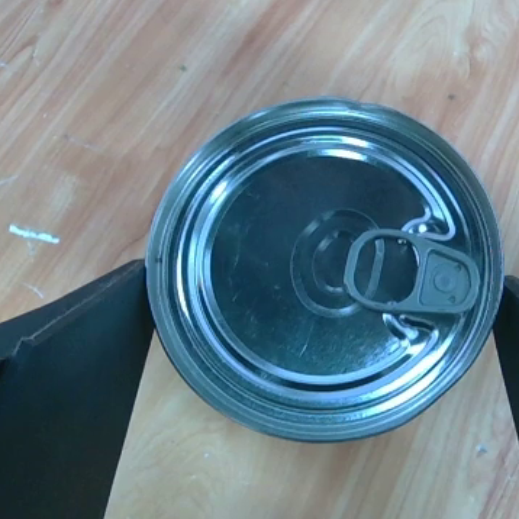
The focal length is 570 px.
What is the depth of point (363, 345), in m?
0.126
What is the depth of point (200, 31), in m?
0.296
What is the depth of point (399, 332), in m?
0.127
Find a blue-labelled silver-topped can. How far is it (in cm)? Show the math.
Location: (326, 250)
Opposite edges: (148, 269), (502, 269)
Span in the image = 502 - 148 = 354 px
True span: about 8.1 cm
Depth = focal length * true span / span in the image = 570 * 8.1 / 354 = 13.0 cm
